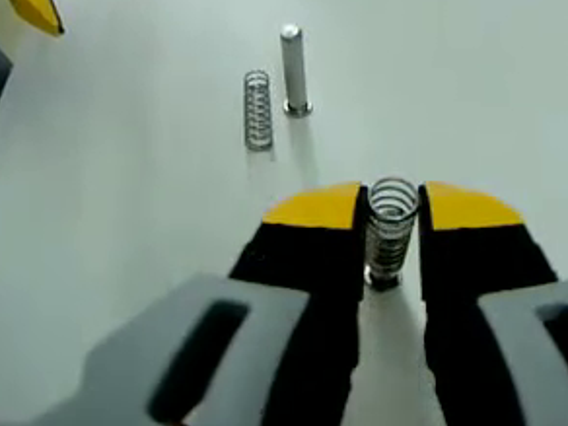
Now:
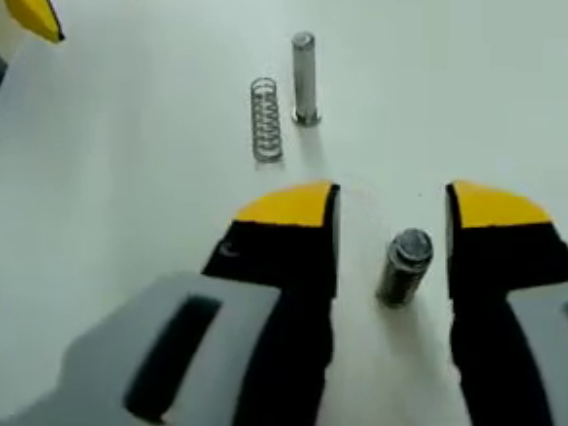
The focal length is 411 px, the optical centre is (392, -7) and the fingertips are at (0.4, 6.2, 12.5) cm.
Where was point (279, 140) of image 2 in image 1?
[270, 130]
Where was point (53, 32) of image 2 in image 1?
[54, 26]
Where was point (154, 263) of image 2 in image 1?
[160, 261]
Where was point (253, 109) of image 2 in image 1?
[246, 100]
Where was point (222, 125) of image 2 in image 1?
[216, 116]
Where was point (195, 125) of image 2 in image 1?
[191, 116]
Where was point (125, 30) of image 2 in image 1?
[125, 25]
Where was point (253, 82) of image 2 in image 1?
[247, 74]
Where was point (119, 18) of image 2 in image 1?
[119, 13]
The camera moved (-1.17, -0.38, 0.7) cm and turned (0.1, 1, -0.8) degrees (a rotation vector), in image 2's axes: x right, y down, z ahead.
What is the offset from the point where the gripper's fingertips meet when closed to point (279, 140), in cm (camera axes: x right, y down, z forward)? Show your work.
Same point in image 1: (270, 130)
Lens distortion: noticeable, but triangulation still works here
Without the rotation = (270, 130) rotated by (-0.1, -1, 0.8) degrees = (260, 130)
Shift in x = 260 - 279 = -19 px
Pixels from centre = 260 - 392 = -132 px
Depth = (focal length * move right - pixels from centre * move ahead) / shift = (411 * (-1.17) - (-132) * 0.7) / (-19) = (-480.87 - (-92.4)) / (-19) = -388.47 / (-19) = 20.4 cm
Right of the camera: about -6.1 cm
Down from the camera: about 7.9 cm
Offset = (right, down, depth) - fingertips = (-6.1, 7.9, 20.4) - (0.4, 6.2, 12.5) = (-6.5, 1.7, 7.9) cm
Between the fingers? no
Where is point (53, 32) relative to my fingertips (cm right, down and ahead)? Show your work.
Same point in image 1: (54, 26)
Lens distortion: too large to triangulate
Depth by eye: about 13.8 cm
Right of the camera: about -15.3 cm
Down from the camera: about 1.7 cm
Offset = (right, down, depth) - fingertips = (-15.3, 1.7, 13.8) - (0.4, 6.2, 12.5) = (-15.7, -4.5, 1.3) cm
Between the fingers? no
